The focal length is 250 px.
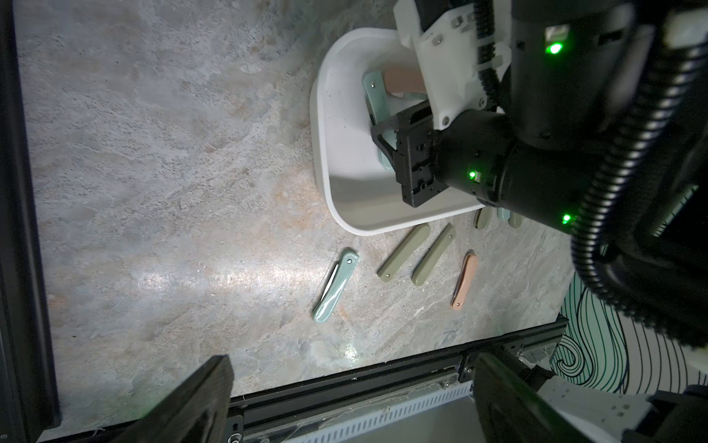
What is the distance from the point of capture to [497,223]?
43.2cm

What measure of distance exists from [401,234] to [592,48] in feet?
0.872

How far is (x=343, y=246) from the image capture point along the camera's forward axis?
1.028ft

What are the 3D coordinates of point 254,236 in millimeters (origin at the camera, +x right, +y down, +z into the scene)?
(-100, 10, 263)

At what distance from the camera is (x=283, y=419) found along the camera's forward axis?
34.2 cm

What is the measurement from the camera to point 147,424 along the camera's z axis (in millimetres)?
63

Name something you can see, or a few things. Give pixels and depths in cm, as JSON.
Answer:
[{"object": "bench", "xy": [153, 191], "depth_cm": 21.6}]

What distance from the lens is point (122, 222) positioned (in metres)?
0.212

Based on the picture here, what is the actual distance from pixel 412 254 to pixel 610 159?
0.272 m

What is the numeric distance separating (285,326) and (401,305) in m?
0.178

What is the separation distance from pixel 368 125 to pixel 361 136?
0.044 ft

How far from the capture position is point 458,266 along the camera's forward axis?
0.419 metres

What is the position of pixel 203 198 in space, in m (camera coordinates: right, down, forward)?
(-0.137, -0.024, 0.233)

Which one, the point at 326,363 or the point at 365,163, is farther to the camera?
the point at 326,363

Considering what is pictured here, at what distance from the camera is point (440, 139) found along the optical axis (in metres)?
0.201

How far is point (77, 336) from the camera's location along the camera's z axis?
0.220 metres

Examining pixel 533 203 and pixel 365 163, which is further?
pixel 365 163

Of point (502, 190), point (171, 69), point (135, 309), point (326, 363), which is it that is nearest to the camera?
point (502, 190)
